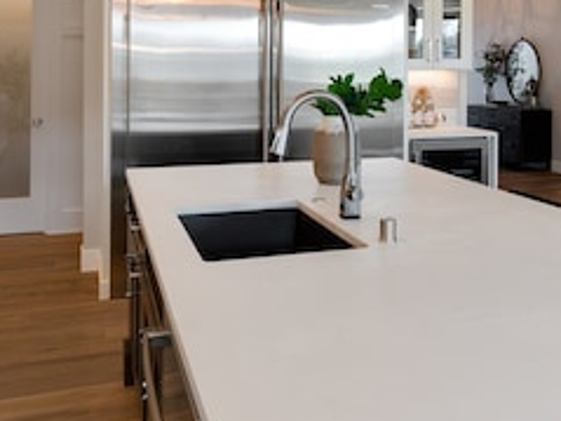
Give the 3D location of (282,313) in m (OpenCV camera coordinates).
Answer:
(0.01, 0.17, 1.38)

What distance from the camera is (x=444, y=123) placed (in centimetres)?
637

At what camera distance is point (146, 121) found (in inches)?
188

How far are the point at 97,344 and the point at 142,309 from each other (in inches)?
63.3

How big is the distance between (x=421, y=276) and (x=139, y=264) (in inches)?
48.6

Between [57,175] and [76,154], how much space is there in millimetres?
216

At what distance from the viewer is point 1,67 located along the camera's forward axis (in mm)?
6617

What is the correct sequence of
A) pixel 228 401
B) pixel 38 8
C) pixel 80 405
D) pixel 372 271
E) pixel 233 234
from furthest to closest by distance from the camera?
pixel 38 8, pixel 80 405, pixel 233 234, pixel 372 271, pixel 228 401

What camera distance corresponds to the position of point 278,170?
3.38m

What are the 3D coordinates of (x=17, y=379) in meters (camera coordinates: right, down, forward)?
(-1.06, 0.70, 3.68)

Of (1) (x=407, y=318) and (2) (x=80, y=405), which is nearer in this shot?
(1) (x=407, y=318)

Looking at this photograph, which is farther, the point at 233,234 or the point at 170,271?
the point at 233,234

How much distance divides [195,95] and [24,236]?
8.17 feet

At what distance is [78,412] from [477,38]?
369 inches

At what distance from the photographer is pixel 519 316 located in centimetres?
131

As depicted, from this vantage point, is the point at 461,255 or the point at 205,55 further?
the point at 205,55

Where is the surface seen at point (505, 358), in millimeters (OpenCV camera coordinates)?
(318, 209, 1112)

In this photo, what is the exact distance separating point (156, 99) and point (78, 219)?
229cm

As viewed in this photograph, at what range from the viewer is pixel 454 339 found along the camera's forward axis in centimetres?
121

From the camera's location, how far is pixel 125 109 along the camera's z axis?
4.74 m

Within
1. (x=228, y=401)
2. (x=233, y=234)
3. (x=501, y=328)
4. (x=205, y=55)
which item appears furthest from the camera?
(x=205, y=55)

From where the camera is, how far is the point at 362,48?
5029 millimetres

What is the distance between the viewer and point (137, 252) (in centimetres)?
278
